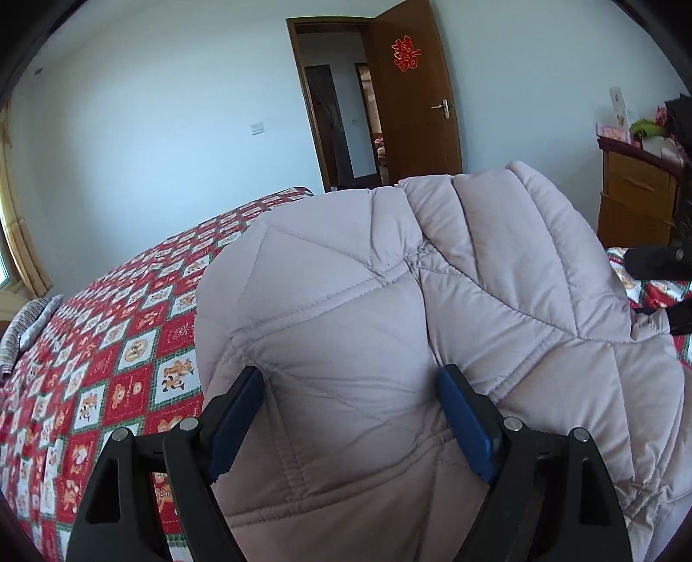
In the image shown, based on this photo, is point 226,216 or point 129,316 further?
point 226,216

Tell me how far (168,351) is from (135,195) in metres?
1.902

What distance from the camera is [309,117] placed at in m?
1.736

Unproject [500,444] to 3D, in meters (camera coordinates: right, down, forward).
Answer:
(0.044, 0.043, 0.060)

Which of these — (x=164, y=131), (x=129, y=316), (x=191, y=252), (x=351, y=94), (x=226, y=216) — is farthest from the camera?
(x=351, y=94)

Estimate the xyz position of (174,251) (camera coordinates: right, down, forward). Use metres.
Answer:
(-0.594, -0.160, 0.754)

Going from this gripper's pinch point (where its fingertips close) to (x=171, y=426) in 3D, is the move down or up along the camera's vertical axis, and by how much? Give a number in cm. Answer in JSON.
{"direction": "down", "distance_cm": 8.4}

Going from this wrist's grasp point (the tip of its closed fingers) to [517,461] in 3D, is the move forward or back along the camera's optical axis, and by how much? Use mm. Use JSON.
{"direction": "back", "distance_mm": 81}

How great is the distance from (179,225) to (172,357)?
1.837 m

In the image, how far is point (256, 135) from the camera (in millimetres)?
1636

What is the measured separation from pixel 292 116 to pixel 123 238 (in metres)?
1.609

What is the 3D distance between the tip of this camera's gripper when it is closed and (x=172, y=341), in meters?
0.304

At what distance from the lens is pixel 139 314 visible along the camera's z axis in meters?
0.397

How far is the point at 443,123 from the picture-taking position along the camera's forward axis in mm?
1537

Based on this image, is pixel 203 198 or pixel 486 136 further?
pixel 203 198

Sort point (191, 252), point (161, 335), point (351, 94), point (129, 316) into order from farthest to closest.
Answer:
point (351, 94) > point (191, 252) > point (129, 316) > point (161, 335)

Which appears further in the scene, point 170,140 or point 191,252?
point 170,140

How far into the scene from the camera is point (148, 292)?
487mm

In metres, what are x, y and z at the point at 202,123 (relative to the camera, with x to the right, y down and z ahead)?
(-1.060, -1.261, 1.396)

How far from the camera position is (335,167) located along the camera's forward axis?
3.498 metres

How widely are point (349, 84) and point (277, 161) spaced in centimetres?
243.6

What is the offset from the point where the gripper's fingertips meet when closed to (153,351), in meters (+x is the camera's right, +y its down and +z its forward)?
(-0.276, 0.040, 0.167)

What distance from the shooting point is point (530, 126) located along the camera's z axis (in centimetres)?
105.2

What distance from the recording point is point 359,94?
3.098 meters

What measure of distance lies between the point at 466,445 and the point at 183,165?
83.86 inches

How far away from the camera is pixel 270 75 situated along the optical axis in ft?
4.672

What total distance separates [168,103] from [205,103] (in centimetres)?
29.4
